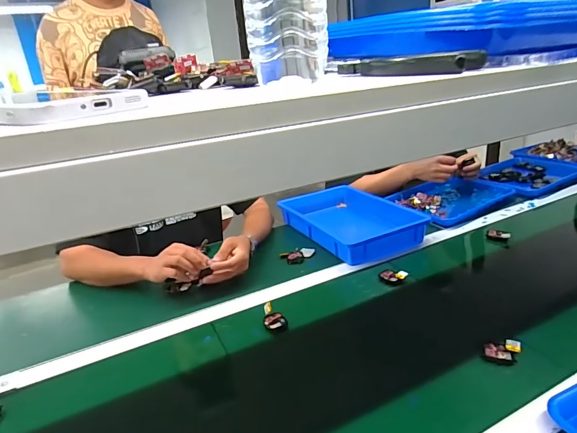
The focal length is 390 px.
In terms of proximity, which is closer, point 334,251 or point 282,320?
point 282,320

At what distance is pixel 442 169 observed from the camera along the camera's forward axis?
112.2cm

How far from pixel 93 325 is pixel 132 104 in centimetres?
81.1

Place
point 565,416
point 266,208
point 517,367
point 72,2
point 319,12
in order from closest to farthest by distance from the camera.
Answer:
point 319,12, point 565,416, point 517,367, point 266,208, point 72,2

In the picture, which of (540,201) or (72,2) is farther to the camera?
(72,2)

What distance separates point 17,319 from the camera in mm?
836

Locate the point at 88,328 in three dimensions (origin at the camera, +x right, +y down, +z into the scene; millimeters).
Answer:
(-461, 259, 893)

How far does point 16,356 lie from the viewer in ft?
2.681

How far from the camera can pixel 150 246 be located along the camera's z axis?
1004 millimetres

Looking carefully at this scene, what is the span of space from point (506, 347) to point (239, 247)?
50.6cm

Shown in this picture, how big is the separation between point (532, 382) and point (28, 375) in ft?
2.518

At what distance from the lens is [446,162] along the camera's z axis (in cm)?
112.1

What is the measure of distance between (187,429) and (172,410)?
68 mm

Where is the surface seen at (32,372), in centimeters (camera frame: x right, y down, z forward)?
(-41.9, 25.5, 63.4)

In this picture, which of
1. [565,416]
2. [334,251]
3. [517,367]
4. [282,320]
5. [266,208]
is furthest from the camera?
[266,208]

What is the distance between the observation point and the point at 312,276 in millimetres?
828

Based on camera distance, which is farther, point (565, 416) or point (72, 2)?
point (72, 2)

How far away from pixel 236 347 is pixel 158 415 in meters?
0.569

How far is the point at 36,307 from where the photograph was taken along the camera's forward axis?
0.860 metres

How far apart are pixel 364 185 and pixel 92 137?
3.405 feet

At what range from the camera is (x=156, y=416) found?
41.04 inches

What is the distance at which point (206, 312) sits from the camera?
735 millimetres

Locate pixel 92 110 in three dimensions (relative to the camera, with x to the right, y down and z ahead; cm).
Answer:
(-11.3, -6.1, 22.3)
